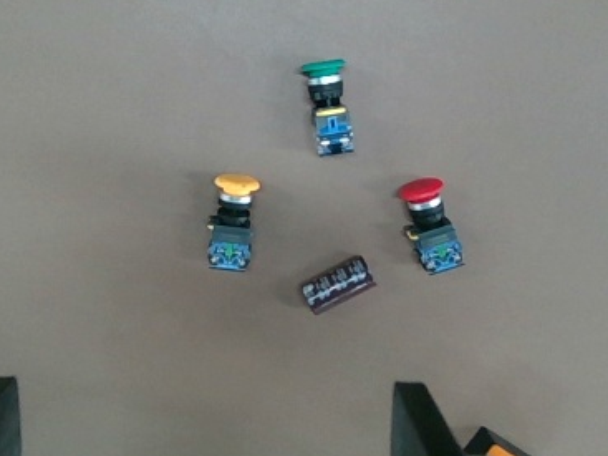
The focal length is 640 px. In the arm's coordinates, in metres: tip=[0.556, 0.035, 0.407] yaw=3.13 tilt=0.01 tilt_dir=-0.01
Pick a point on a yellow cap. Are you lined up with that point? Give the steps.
Yellow cap: at (237, 186)
Where the gripper would land: (241, 183)
Offset right in the image ≈ -0.003 m
Offset up in the image ≈ -0.002 m
Image right, in the arm's axes = (cos(yaw), sin(yaw)) = (cos(3.13), sin(3.13)) = (-1.000, 0.012)
Image up, in the arm's axes = (-sin(yaw), cos(yaw)) = (-0.012, -1.000)
Move = offset right × image right + offset up × image up = -0.003 × (-1.000, 0.012) + (-0.002) × (-0.012, -1.000) = (0.003, 0.002) m
New position = tip + move = (0.556, 0.035) + (0.003, 0.002) = (0.559, 0.037) m
Length of the move = √(0.003² + 0.002²) = 0.004 m
Lined up (within 0.02 m)? 0.004 < 0.02, so yes
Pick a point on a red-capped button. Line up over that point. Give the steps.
Red-capped button: at (421, 191)
Where the gripper would land: (241, 183)
Offset right in the image ≈ 0.154 m
Offset up in the image ≈ -0.009 m
Image right, in the arm's axes = (cos(yaw), sin(yaw)) = (cos(3.13), sin(3.13)) = (-1.000, 0.012)
Image up, in the arm's axes = (-sin(yaw), cos(yaw)) = (-0.012, -1.000)
Move = offset right × image right + offset up × image up = 0.154 × (-1.000, 0.012) + (-0.009) × (-0.012, -1.000) = (-0.154, 0.011) m
New position = tip + move = (0.556, 0.035) + (-0.154, 0.011) = (0.402, 0.046) m
Length of the move = √((-0.154)² + 0.011²) = 0.154 m
Lined up to begin with (within 0.02 m)? 0.154 ≥ 0.02, so no
